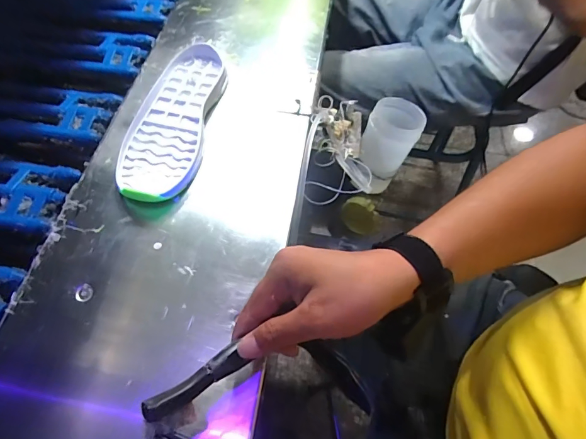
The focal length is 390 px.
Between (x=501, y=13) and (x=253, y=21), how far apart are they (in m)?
0.461

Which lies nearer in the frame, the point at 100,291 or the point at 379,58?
the point at 100,291

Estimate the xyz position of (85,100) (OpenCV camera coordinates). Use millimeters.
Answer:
(-289, -166, 526)

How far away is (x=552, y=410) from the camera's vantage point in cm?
26.8

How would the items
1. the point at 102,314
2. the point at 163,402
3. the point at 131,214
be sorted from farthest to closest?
the point at 131,214, the point at 102,314, the point at 163,402

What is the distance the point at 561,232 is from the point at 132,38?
618 mm

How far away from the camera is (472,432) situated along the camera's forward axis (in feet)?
1.051

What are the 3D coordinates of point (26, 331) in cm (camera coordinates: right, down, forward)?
(-23.5, 9.9, 32.7)

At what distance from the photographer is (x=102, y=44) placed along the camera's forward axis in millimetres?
589

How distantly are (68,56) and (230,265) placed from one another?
18.14 inches

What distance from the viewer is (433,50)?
0.761m

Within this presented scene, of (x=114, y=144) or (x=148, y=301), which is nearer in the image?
(x=148, y=301)

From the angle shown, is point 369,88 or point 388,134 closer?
point 388,134

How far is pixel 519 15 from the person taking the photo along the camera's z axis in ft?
2.313

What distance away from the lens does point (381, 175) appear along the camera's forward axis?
57.2cm

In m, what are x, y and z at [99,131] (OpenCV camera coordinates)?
(-0.258, -0.116, 0.501)

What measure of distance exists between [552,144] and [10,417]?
1.681 feet

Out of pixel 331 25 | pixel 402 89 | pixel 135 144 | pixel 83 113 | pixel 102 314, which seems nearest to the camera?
pixel 102 314

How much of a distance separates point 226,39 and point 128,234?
338 millimetres

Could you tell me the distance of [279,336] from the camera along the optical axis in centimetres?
26.7

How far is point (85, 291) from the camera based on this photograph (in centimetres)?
35.0

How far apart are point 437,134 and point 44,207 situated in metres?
0.759

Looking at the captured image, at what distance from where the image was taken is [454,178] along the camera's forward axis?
136.4 centimetres
